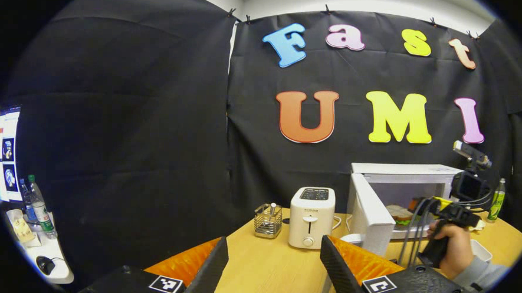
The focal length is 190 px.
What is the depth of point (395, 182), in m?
0.413
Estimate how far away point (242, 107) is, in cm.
93.8
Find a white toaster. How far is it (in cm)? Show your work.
Location: (312, 204)
Edges: (289, 216), (333, 219)
Apparent size = √((333 - 289)² + (219 - 216)²) = 44 px
Physical size ≈ 11.4 cm
Depth = focal length × physical size / apparent size = 190 × 11.4 / 44 = 49.2 cm
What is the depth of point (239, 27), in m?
0.930
